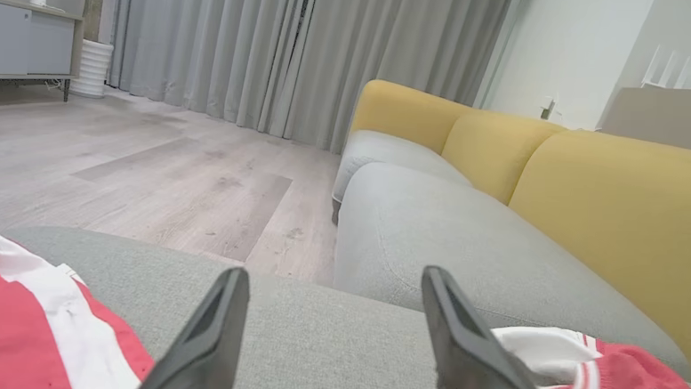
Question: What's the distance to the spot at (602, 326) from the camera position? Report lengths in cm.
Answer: 67.5 centimetres from the camera.

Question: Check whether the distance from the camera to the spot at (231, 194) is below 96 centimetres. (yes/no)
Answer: no

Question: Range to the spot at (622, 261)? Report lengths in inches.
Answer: Roughly 39.0 inches from the viewpoint.

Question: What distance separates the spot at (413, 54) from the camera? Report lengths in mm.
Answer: Around 3580 millimetres.

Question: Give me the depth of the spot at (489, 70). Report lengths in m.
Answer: Approximately 3.487 metres.

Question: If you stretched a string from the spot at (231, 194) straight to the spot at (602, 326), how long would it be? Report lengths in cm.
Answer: About 150.5 centimetres apart.

